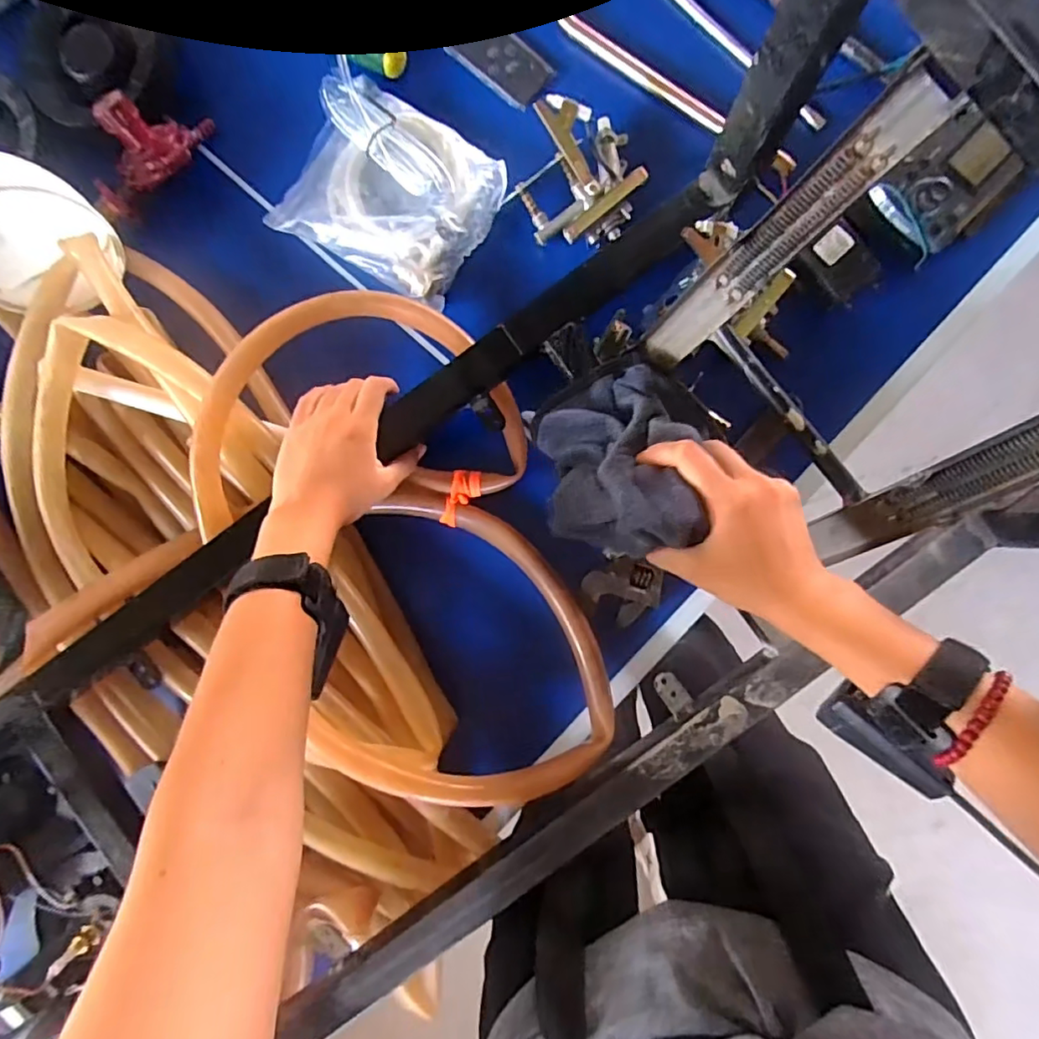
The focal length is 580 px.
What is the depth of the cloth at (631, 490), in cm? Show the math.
Endpoints: (632, 364), (632, 559)
Real size ≈ 12.7 cm
Apparent size = 559 - 364 = 195 px
Depth = focal length * real size / apparent size = 580 * 12.7 / 195 = 37.8 cm
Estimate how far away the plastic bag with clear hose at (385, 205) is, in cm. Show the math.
Endpoints: (313, 146), (487, 236)
Real size ≈ 16.4 cm
Apparent size = sqrt((487 - 313)^2 + (236 - 146)^2) = 196 px
Depth = focal length * real size / apparent size = 580 * 16.4 / 196 = 48.5 cm
